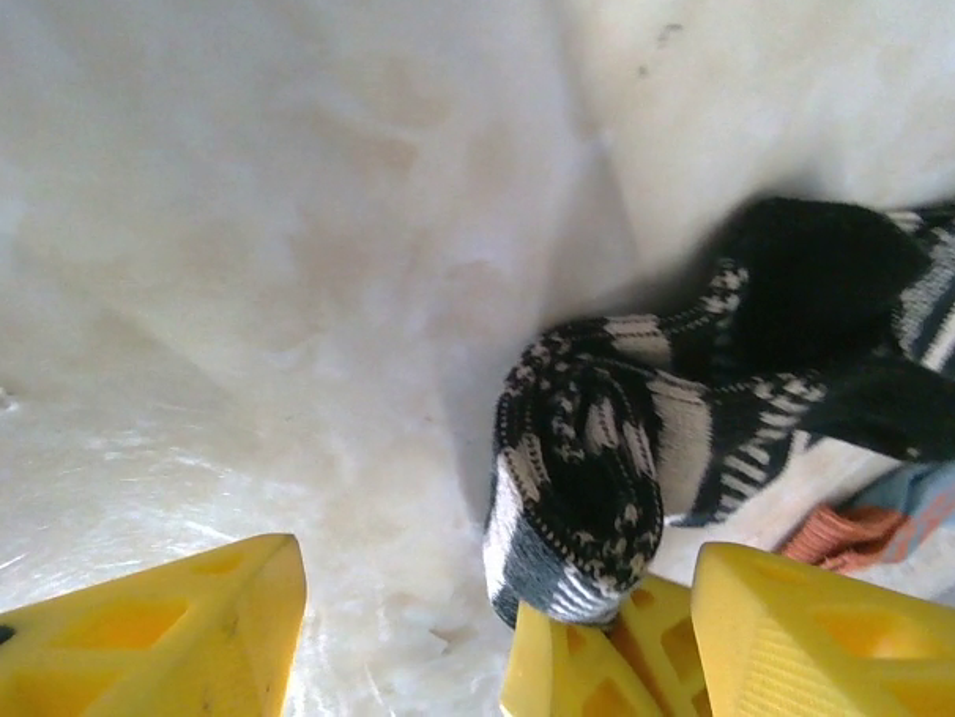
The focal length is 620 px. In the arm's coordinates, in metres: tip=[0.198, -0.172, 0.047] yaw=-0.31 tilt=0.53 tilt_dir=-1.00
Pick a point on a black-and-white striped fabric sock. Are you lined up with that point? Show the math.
Black-and-white striped fabric sock: at (642, 424)
Going straight down, the gripper lands at: (418, 399)
Offset right in the picture: about 0.036 m
Offset up in the picture: about -0.001 m
Picture right, in the arm's axes = (cos(yaw), sin(yaw)) = (cos(-0.31), sin(-0.31)) = (0.952, -0.305)
Picture up, in the arm's axes = (-sin(yaw), cos(yaw)) = (0.305, 0.952)
Move = offset right * picture right + offset up * picture up = 0.036 * (0.952, -0.305) + (-0.001) * (0.305, 0.952) = (0.034, -0.012) m
Target = tip + move = (0.198, -0.172) + (0.034, -0.012) = (0.232, -0.184) m
Length of the move = sqrt(0.034^2 + (-0.012)^2) = 0.036 m
Lined up (within 0.02 m)? 0.036 >= 0.02, so no
